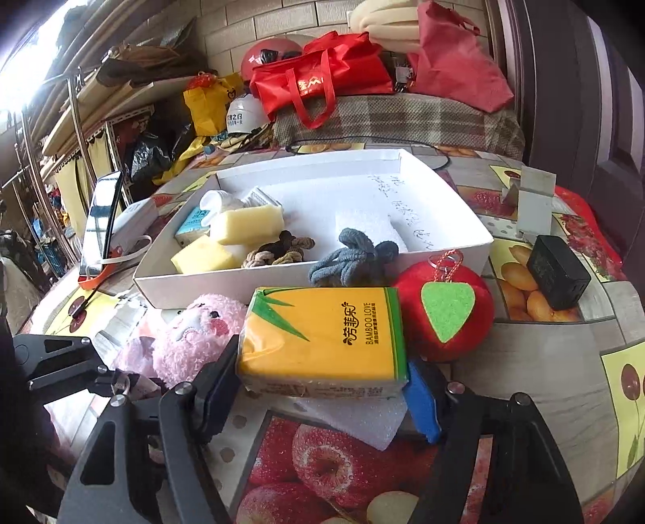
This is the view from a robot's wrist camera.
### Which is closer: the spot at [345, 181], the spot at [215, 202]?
The spot at [215, 202].

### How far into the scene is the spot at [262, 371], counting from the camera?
Approx. 0.092 m.

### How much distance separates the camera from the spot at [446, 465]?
Approx. 0.041 m.

